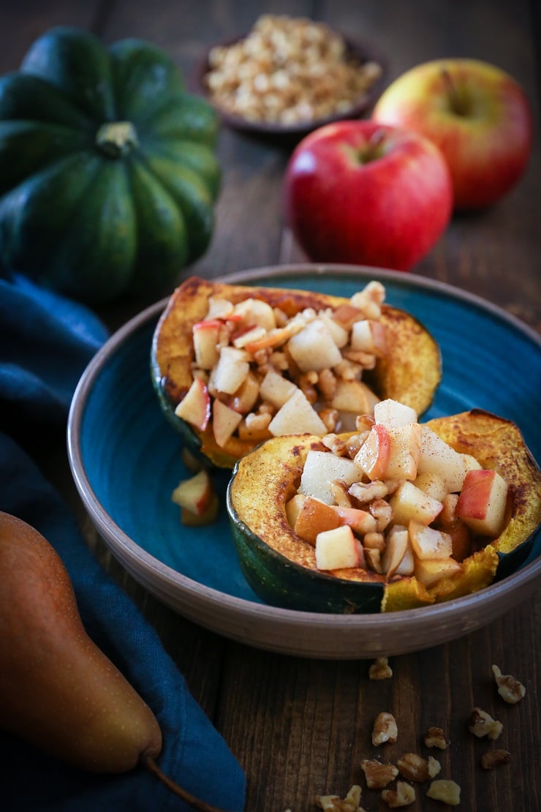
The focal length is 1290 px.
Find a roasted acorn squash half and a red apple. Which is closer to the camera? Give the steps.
Roasted acorn squash half: at (192, 306), depth ≈ 50.9 cm
Red apple: at (367, 194), depth ≈ 61.5 cm
Comparison: 50.9 < 61.5
Closer to the camera: roasted acorn squash half
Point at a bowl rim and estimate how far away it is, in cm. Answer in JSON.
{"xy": [300, 126], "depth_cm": 71.7}
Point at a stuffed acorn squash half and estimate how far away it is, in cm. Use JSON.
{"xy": [283, 362], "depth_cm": 48.4}
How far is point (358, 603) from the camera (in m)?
0.416
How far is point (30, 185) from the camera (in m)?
0.595
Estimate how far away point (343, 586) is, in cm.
41.0
